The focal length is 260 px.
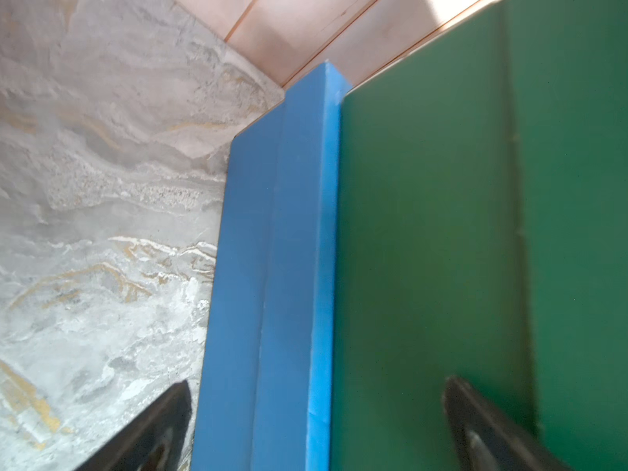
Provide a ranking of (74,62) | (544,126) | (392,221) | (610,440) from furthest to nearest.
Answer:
(74,62)
(392,221)
(544,126)
(610,440)

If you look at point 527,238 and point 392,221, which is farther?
point 392,221

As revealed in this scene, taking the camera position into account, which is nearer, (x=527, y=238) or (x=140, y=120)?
(x=527, y=238)

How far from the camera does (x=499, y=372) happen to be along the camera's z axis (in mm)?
85

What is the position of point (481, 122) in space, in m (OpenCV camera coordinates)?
(0.067, -0.042, 0.105)

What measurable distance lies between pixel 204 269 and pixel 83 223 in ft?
0.257

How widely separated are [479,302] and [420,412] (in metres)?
0.046

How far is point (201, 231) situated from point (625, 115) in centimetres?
23.0

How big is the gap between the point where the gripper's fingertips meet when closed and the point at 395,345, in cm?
3.9

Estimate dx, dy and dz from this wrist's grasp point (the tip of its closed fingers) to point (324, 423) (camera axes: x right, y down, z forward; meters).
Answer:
(0.003, 0.032, 0.031)

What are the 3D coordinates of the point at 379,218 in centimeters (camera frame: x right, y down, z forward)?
(3.2, -0.7, 13.0)

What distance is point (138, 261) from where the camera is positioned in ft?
0.594

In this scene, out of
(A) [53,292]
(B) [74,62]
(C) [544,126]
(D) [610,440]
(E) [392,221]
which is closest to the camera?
(D) [610,440]

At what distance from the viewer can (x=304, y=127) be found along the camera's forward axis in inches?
6.48

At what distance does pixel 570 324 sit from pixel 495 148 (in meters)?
0.061

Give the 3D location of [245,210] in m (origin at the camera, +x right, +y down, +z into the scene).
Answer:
(-0.051, -0.017, 0.199)

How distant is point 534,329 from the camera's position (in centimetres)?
8.1

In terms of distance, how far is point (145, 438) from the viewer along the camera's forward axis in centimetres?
6.9

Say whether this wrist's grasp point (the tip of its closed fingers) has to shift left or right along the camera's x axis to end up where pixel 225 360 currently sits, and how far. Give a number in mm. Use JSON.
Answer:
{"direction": "left", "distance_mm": 61}

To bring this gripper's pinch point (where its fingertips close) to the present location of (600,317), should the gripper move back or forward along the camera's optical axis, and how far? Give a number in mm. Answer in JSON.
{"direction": "back", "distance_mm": 22}

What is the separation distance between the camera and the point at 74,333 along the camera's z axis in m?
0.155

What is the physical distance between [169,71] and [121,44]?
0.031 metres

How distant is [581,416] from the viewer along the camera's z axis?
0.232 ft

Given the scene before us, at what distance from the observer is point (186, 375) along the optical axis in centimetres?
19.3

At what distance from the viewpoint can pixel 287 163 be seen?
0.170m

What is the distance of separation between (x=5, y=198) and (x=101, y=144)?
0.183 ft
